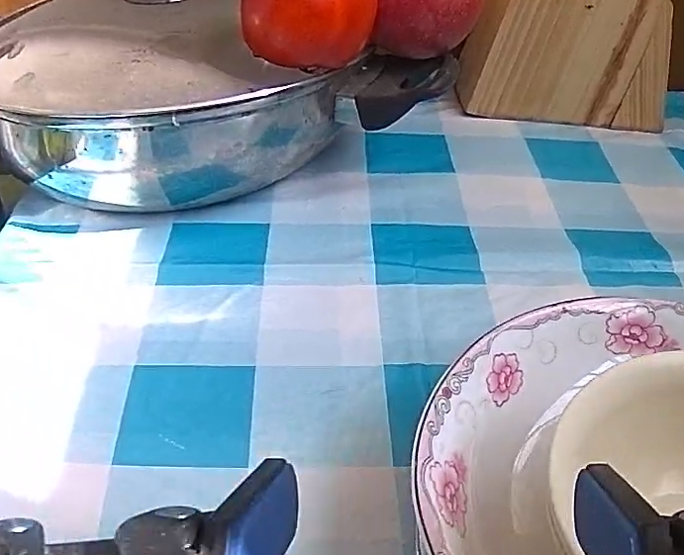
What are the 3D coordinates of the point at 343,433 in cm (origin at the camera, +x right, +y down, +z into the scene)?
(0.0, 6.3, 29.2)

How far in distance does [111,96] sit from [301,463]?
0.653 ft

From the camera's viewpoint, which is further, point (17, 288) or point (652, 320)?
point (17, 288)

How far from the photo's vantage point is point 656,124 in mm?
524

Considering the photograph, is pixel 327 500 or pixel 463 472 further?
pixel 327 500

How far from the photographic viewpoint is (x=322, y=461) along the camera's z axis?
0.279 metres

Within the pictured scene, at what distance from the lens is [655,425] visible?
21.9cm

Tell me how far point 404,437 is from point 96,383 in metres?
0.136

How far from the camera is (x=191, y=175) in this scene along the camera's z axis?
0.375 meters

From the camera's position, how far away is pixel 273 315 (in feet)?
1.142

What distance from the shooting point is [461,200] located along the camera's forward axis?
17.11 inches

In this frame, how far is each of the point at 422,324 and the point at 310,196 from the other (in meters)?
0.125

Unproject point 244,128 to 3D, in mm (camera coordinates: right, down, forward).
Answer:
(-49, -75, 363)

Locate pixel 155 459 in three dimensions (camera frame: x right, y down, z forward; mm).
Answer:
(-75, 71, 279)

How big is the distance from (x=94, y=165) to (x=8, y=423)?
0.140 meters

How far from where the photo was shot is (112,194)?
1.252 ft

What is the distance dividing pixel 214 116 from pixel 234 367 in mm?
121

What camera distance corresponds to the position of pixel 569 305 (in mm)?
276

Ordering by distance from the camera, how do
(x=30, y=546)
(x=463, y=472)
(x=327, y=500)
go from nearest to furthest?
(x=30, y=546)
(x=463, y=472)
(x=327, y=500)

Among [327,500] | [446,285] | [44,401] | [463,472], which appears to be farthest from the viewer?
[446,285]

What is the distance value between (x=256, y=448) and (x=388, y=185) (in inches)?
8.36

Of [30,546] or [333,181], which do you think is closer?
[30,546]

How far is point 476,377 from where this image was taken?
0.824 feet
